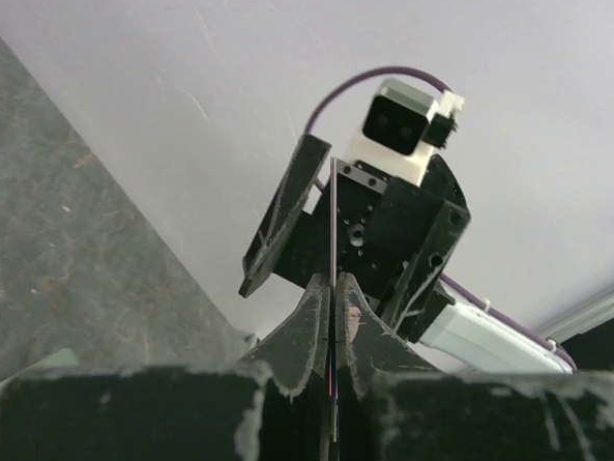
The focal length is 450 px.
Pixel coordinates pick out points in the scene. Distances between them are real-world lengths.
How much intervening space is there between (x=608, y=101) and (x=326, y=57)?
1.474ft

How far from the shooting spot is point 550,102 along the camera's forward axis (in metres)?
0.674

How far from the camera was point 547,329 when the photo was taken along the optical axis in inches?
31.08

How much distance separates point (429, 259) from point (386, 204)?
5.1 cm

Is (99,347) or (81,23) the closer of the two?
(99,347)

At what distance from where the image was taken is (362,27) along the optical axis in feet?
2.176

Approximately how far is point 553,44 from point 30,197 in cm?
73.6

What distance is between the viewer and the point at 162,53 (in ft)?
2.256

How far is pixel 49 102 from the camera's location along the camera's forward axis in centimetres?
66.6

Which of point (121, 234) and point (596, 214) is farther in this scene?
point (596, 214)

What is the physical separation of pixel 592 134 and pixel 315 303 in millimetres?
753

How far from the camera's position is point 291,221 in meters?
0.284

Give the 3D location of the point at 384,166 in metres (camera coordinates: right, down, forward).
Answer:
(0.057, -0.047, 0.325)

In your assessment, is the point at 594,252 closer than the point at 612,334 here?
Yes

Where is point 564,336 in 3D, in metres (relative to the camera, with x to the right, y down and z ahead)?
(0.471, 0.193, 0.783)

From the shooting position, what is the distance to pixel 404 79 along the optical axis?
0.680 meters

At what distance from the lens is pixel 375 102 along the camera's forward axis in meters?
0.300

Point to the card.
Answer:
(333, 222)
